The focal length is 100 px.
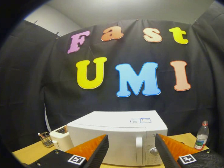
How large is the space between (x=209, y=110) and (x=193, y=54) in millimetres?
593

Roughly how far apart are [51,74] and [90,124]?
94.9 cm

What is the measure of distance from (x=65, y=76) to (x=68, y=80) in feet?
0.294

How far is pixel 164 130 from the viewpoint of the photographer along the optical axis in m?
0.237

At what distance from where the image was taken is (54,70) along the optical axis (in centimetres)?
99.9

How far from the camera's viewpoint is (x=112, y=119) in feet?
1.348

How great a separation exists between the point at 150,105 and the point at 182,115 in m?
0.273

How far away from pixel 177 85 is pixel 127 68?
43.1 cm

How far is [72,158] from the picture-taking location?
63 millimetres

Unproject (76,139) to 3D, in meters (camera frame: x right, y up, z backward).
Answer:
(-0.163, -0.250, -0.333)

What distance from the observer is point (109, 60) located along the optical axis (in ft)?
2.841

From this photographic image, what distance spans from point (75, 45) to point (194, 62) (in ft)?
4.113

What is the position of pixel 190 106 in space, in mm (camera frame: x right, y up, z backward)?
(595, -180, -562)

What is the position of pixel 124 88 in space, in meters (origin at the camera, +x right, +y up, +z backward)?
(0.101, -0.041, -0.764)

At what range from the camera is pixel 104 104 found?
31.22 inches

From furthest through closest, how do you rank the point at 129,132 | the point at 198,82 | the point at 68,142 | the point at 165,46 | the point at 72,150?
the point at 165,46, the point at 198,82, the point at 68,142, the point at 129,132, the point at 72,150

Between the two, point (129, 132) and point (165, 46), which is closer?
point (129, 132)

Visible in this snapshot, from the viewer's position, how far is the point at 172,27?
76.6 centimetres

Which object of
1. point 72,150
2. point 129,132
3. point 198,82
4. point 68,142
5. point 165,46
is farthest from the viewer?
point 165,46

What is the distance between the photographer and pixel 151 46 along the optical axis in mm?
788

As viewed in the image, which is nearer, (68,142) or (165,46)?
(68,142)

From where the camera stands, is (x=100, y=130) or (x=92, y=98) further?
(x=92, y=98)

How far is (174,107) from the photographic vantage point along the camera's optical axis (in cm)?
60.9
